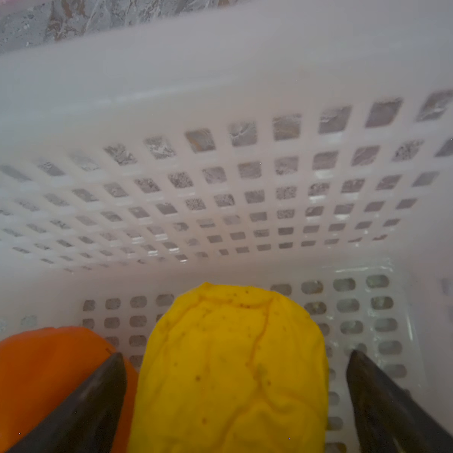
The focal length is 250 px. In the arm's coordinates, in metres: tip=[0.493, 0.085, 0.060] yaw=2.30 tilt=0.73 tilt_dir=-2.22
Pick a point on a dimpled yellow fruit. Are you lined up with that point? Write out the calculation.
Dimpled yellow fruit: at (230, 372)
Spot straight below the gripper: (230, 365)
Offset right in the picture ≈ 0.005 m
Offset up in the picture ≈ 0.006 m (as if seen from straight overhead; perspective puts the point's pixel below the landing spot)
Picture right, in the arm's axes = (cos(yaw), sin(yaw)) = (cos(2.30), sin(2.30)) = (-0.666, 0.746)
Picture up, in the arm's axes = (-sin(yaw), cos(yaw)) = (-0.746, -0.666)
Move = offset right · picture right + offset up · picture up = 0.005 · (-0.666, 0.746) + 0.006 · (-0.746, -0.666) = (-0.008, 0.000) m
Goal = tip + move = (0.493, 0.085) + (-0.008, 0.000) = (0.485, 0.085) m
Length of the move = √((-0.008)² + 0.000²) = 0.008 m
Lined up (within 0.02 m)? 0.008 < 0.02, so yes
